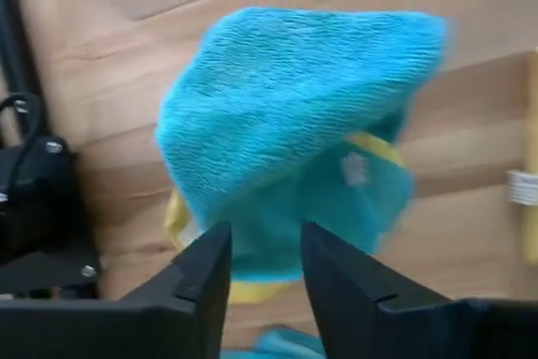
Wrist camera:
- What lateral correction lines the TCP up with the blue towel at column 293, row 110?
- 1.4cm to the right.
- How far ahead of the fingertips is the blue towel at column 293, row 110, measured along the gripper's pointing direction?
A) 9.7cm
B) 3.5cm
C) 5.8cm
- C
